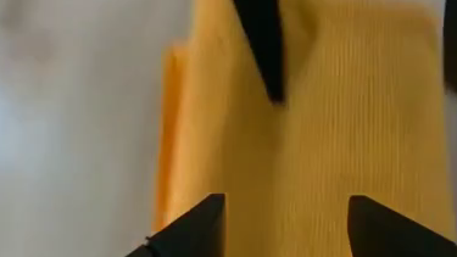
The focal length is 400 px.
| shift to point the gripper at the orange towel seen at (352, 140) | right: 2.4 centimeters / up: 1.0 centimeters |
